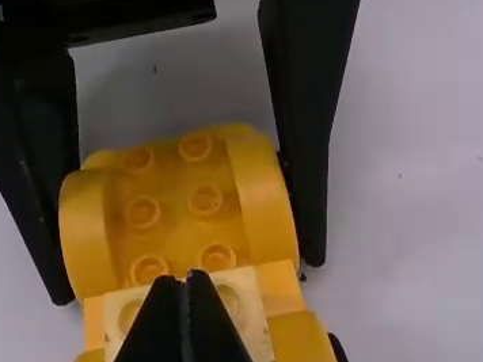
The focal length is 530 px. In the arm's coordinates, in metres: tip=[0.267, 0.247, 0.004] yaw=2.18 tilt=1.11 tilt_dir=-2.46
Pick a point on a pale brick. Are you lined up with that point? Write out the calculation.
Pale brick: pixel (251, 298)
Spot straight below the gripper: (211, 361)
Offset right in the image: about 0.012 m
Offset up in the image: about 0.004 m
Image right, in the arm's axes = (cos(yaw), sin(yaw)) = (cos(2.18), sin(2.18)) = (-0.572, 0.820)
Image up, in the arm's axes = (-sin(yaw), cos(yaw)) = (-0.820, -0.572)
Move = offset right * image right + offset up * image up = 0.012 * (-0.572, 0.820) + 0.004 * (-0.820, -0.572) = (-0.010, 0.008) m
Goal = tip + move = (0.267, 0.247) + (-0.010, 0.008) = (0.257, 0.255) m
Distance to move = sqrt((-0.010)^2 + 0.008^2) = 0.013 m
Lined up (within 0.02 m)? 0.013 < 0.02, so yes
